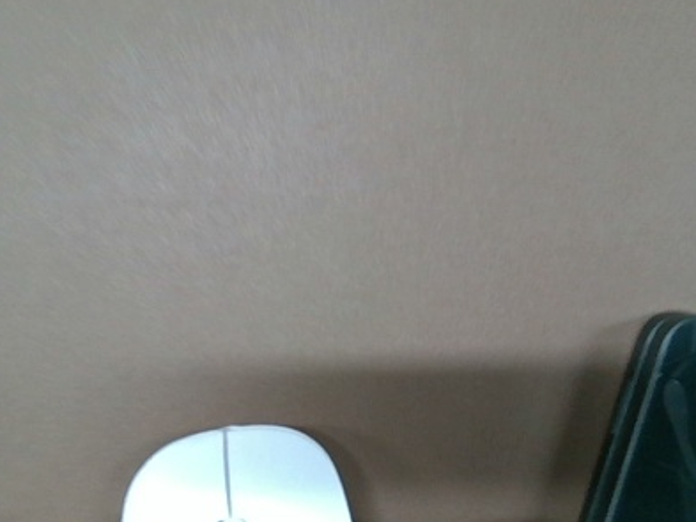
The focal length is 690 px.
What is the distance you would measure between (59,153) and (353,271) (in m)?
0.084

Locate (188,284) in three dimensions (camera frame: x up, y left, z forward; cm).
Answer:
(-0.6, 4.2, 18.1)

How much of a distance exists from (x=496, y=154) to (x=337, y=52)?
0.163 feet

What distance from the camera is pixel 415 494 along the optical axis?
0.182 meters

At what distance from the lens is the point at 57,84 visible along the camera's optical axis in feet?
0.594

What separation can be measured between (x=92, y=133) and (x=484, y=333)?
116 mm

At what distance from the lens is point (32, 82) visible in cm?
18.1

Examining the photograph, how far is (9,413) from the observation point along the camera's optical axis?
0.591 feet

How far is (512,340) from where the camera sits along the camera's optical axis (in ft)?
0.599

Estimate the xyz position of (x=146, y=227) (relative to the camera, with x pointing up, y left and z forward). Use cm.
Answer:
(0.9, 5.4, 18.1)

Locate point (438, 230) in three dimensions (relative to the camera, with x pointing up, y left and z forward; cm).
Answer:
(0.8, -2.4, 18.3)

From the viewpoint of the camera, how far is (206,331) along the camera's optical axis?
0.593 ft

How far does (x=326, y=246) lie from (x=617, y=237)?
7.6cm

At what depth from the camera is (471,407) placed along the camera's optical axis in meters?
0.182

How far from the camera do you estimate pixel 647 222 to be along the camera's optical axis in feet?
0.602

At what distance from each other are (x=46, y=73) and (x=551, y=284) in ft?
0.475

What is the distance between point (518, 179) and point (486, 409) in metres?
0.061

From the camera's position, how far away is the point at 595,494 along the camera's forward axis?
0.580ft
